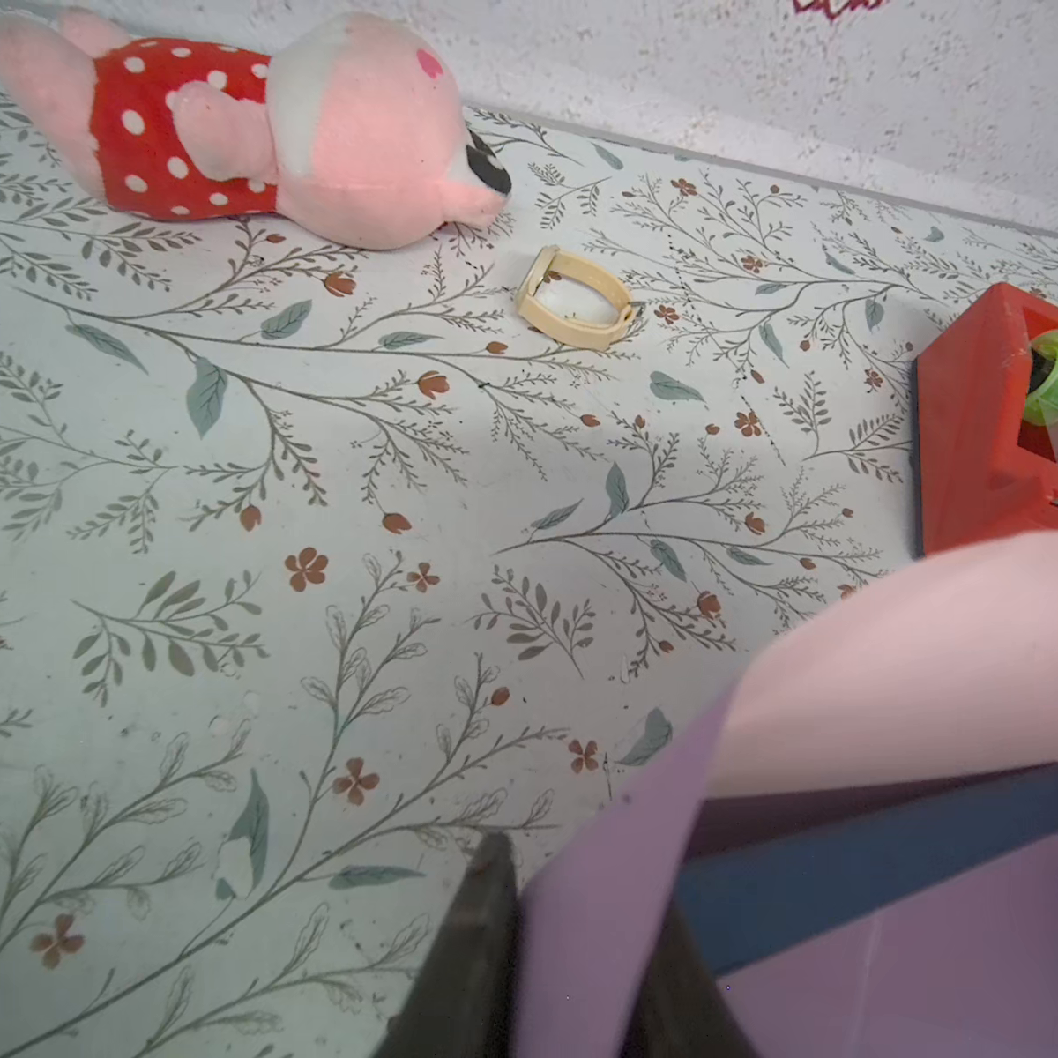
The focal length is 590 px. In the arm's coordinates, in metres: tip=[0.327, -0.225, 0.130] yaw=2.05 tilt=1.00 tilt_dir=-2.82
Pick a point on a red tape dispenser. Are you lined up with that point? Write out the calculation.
Red tape dispenser: pixel (1007, 376)
Going straight down, the gripper lands at: (561, 865)
Gap right in the picture ≈ 0.250 m
Gap up in the picture ≈ 0.205 m
Picture right, in the arm's axes = (cos(yaw), sin(yaw)) = (cos(2.05), sin(2.05)) = (-0.461, 0.887)
Picture up, in the arm's axes = (-sin(yaw), cos(yaw)) = (-0.887, -0.461)
Move = gap right · picture right + gap up · picture up = 0.250 · (-0.461, 0.887) + 0.205 · (-0.887, -0.461) = (-0.297, 0.127) m
Goal = tip + move = (0.327, -0.225) + (-0.297, 0.127) = (0.030, -0.098) m
Distance to move = √((-0.297)² + 0.127²) = 0.323 m
Lined up (within 0.02 m)? 0.323 ≥ 0.02, so no
